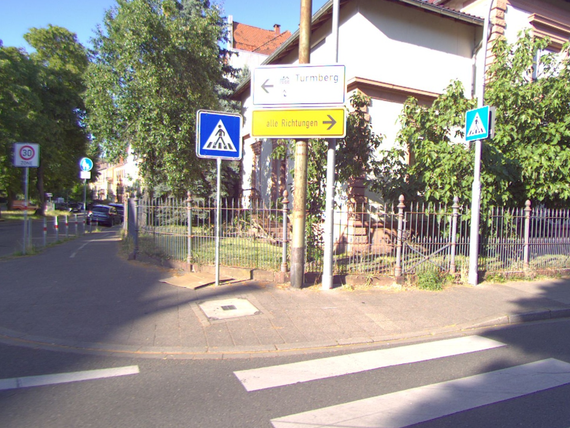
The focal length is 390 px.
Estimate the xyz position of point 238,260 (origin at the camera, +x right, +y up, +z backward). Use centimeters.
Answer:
(-90, -87, -758)

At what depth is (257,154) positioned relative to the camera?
19559 mm

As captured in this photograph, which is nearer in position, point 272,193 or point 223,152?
point 223,152

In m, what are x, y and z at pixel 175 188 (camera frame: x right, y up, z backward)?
(-3.93, 0.87, -14.05)

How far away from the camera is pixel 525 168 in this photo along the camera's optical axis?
8.82 metres

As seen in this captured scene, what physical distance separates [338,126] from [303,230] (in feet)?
9.40

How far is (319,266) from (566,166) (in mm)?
6533

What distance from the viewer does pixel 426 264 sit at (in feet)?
25.8

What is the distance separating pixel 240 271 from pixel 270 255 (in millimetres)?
2091

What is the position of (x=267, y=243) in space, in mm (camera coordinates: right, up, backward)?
(-566, -946, -12790)

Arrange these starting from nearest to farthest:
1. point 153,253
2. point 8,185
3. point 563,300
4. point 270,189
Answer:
point 563,300, point 153,253, point 270,189, point 8,185

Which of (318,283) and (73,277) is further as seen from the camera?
(73,277)

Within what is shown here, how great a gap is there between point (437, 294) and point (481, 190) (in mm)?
2999

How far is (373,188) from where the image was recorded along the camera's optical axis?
10.8 m

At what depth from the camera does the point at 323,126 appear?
267 inches

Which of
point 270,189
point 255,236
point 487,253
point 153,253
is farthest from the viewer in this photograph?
point 270,189

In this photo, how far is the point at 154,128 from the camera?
11707mm

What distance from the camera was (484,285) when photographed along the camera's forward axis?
25.0ft

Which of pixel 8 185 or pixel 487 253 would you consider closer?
pixel 487 253

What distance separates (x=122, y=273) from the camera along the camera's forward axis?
8.03 metres

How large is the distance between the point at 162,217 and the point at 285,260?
45.0 ft

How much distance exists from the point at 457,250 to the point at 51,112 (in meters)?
37.0

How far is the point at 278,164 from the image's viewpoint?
17.4m
